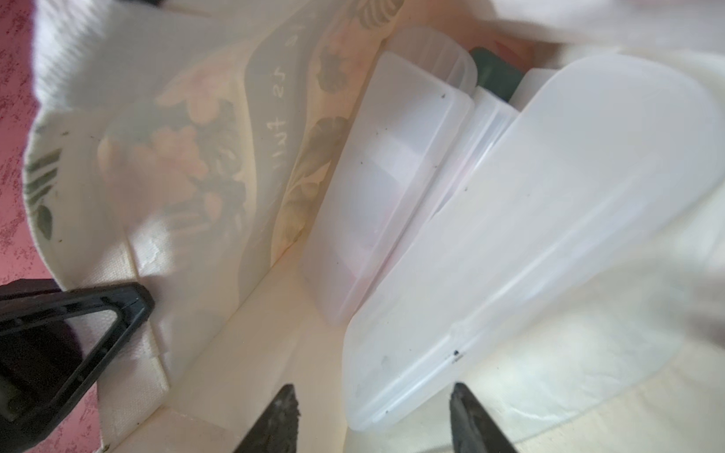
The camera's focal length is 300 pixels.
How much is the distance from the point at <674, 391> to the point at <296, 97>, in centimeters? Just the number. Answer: 24.0
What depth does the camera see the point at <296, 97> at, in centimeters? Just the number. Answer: 20.3
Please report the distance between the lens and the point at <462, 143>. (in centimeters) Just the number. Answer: 18.8
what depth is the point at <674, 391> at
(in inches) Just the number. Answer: 4.6
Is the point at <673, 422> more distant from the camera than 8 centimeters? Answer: Yes.
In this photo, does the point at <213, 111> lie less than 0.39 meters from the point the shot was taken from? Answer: Yes.
